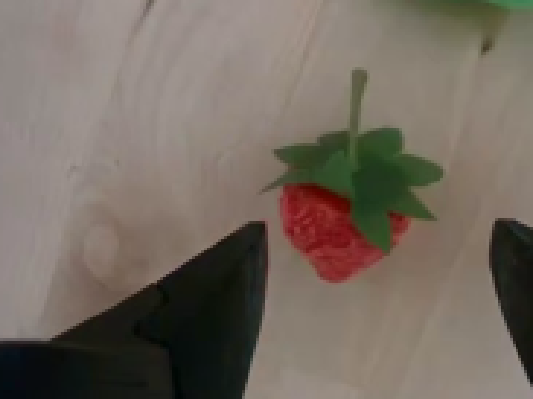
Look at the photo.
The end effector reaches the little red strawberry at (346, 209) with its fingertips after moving 0.005 meters left, 0.007 meters up and 0.002 meters forward.
